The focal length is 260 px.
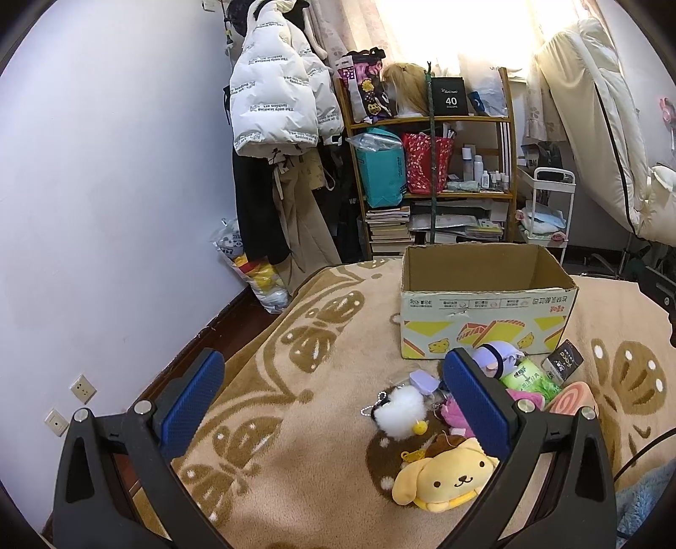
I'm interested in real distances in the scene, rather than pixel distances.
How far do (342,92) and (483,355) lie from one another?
103.4 centimetres

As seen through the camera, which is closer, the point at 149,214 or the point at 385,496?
the point at 385,496

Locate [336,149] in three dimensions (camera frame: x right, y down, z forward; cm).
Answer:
(1.2, -60.2, 115.1)

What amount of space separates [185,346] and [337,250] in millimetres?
847

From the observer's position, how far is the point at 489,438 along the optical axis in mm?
61

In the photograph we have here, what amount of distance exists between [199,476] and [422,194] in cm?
112.0

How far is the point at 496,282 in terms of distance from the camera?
0.394m

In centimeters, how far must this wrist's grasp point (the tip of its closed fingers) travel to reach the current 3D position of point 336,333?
31.6

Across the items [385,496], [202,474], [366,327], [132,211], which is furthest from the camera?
[132,211]

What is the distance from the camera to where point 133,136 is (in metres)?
0.674

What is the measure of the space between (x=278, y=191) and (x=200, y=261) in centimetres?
46.5

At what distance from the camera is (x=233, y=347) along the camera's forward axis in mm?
1140

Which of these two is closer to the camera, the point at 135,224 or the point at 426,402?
the point at 426,402

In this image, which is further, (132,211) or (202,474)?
(132,211)

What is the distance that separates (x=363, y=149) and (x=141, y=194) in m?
0.887

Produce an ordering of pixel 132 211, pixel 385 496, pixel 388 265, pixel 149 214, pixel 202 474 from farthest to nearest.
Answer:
pixel 149 214, pixel 132 211, pixel 388 265, pixel 202 474, pixel 385 496

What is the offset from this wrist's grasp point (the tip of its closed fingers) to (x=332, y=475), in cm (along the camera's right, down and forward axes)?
(-0.2, 18.8, 9.8)

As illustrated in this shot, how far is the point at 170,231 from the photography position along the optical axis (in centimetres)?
90.6

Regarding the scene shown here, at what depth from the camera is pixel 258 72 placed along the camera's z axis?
62.3 cm

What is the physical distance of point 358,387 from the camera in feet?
1.070

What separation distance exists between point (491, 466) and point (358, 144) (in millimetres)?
1017

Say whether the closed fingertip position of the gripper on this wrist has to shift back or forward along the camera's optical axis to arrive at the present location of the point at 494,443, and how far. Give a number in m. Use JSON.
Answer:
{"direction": "back", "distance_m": 0.073}

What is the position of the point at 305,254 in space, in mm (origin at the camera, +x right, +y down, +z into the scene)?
(-132, -96, 1201)

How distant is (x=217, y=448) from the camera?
0.272m

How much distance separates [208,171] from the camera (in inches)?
40.30

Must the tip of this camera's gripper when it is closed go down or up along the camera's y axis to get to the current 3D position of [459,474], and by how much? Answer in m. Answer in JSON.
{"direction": "down", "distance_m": 0.149}

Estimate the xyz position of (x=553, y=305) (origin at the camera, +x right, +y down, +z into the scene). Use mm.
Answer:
(277, 39, 242)
